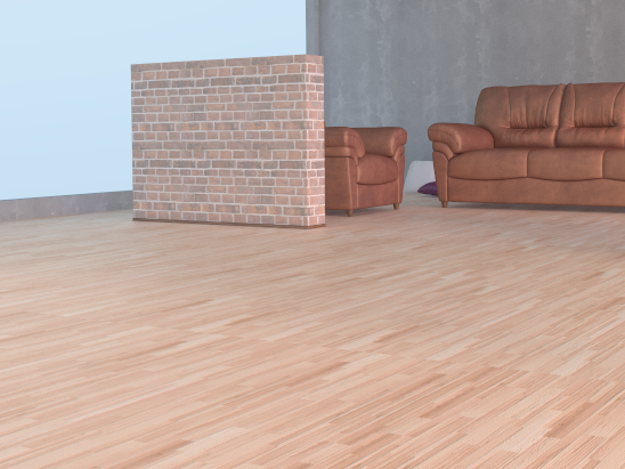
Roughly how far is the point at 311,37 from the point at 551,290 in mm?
6938

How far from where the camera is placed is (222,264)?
454 cm

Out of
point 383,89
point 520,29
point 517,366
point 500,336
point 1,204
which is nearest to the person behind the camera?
point 517,366

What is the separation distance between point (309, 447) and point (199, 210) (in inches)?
189

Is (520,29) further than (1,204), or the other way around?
(520,29)

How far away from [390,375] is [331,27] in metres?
8.11

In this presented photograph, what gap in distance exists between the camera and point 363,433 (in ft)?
6.46

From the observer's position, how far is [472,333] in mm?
2905

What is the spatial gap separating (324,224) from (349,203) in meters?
0.73

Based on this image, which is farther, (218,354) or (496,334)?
(496,334)

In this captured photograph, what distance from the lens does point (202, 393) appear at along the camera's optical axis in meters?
2.29

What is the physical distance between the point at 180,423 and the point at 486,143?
20.6 feet

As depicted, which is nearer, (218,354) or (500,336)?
(218,354)

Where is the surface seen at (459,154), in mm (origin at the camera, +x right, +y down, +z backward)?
(1119, -610, -7668)

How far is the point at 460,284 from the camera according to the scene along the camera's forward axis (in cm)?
384

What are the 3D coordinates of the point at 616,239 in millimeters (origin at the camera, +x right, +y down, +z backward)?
(1625, 24, -5372)

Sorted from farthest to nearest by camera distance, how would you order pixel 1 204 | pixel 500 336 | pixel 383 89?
pixel 383 89, pixel 1 204, pixel 500 336

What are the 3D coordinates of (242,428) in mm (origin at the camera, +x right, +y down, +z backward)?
(-137, 379, -2015)

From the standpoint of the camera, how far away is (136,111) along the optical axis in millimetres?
6813

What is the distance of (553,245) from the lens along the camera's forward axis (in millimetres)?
5090

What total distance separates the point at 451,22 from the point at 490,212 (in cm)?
289

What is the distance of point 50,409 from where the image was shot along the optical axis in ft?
7.15

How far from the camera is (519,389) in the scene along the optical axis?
7.46 ft
